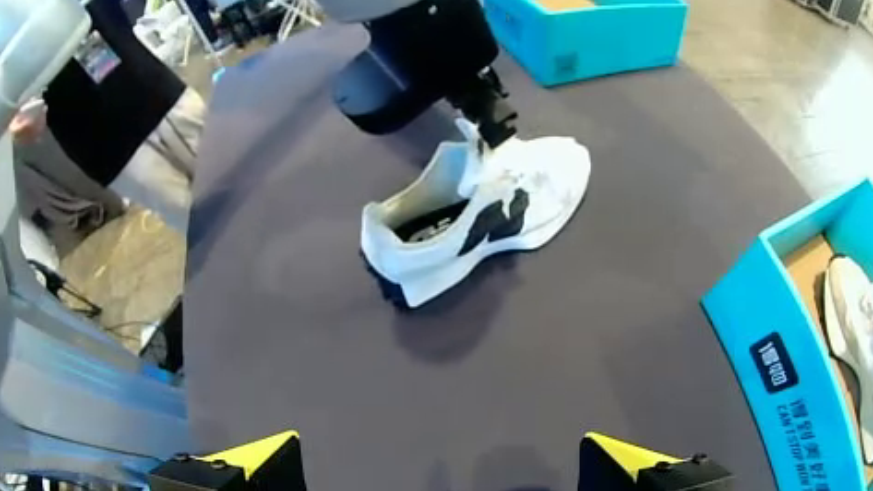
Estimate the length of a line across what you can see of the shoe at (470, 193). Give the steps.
Physical size ≈ 12.9 cm
Edges: (446, 143), (498, 251)
Size in pixels = √((498 − 446)² + (251 − 143)²) = 120 px
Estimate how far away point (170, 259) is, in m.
1.619
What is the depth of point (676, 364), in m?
0.355
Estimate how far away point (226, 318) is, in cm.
47.1
